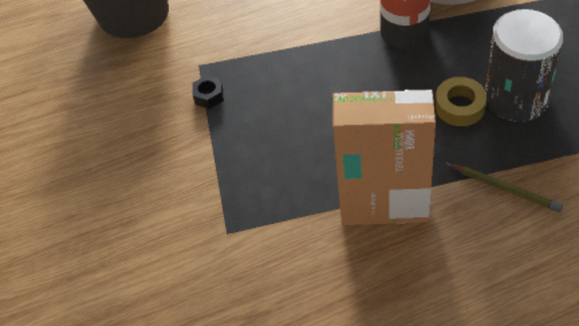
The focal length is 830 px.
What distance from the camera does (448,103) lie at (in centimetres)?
90.5

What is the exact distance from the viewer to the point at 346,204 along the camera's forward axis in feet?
2.686

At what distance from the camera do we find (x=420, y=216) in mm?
834

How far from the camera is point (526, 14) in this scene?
2.790 ft

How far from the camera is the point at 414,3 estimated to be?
3.034 ft

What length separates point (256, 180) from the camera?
89.5 cm

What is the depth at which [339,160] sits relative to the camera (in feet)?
2.488

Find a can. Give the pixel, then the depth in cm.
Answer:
(522, 65), 82.6 cm

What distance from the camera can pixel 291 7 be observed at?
1.043m
